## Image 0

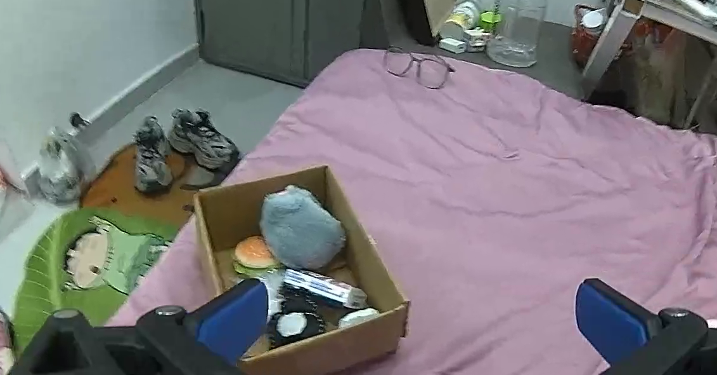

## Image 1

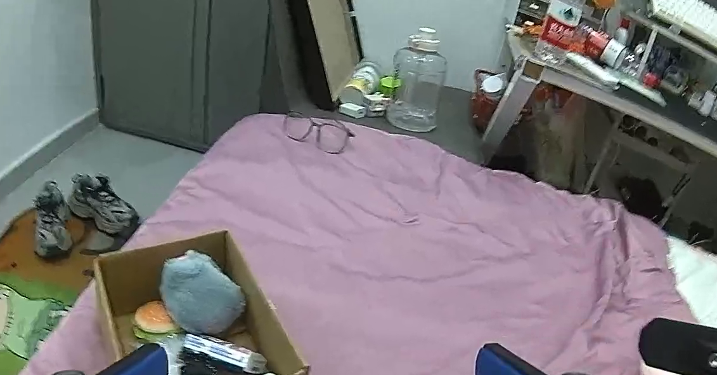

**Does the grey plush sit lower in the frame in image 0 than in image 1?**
No

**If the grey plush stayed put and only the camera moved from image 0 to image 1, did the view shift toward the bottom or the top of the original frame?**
The top

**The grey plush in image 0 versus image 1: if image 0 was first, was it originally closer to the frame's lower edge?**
No

